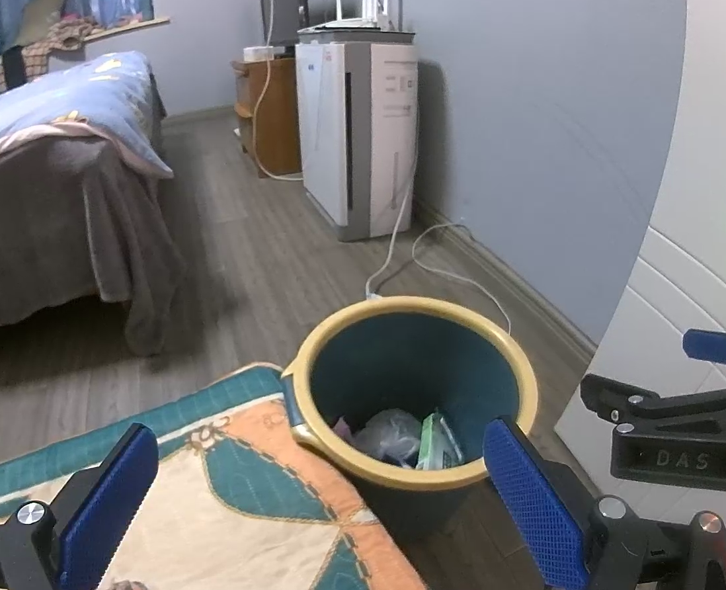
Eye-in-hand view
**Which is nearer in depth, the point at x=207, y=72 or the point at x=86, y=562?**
The point at x=86, y=562.

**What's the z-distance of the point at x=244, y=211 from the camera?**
4.4 feet.

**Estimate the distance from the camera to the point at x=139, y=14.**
7.2 feet.

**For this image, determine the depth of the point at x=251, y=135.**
5.1 feet.

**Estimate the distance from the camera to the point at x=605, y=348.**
1.7 feet.

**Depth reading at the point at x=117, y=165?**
2.1 feet.

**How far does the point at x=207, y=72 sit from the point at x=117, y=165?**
8.4 feet.

